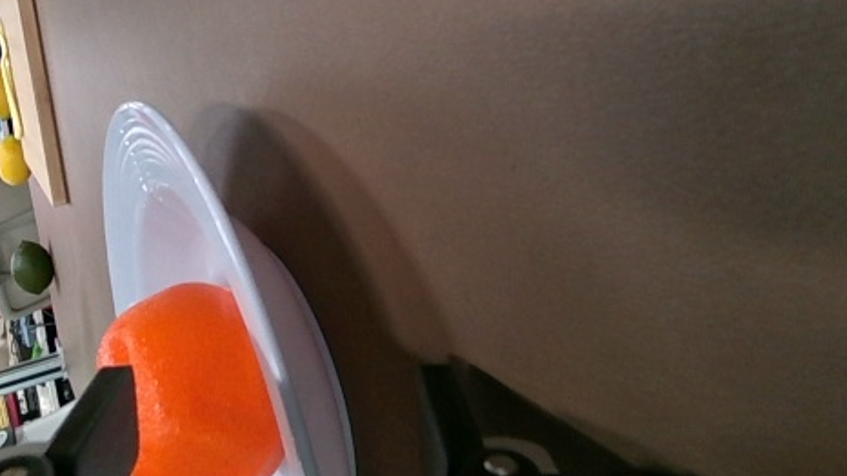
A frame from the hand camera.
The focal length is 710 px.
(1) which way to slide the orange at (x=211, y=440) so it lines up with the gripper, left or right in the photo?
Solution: Right.
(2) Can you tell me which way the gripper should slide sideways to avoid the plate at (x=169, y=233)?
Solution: Right.
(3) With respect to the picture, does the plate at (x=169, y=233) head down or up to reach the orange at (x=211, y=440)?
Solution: Down.
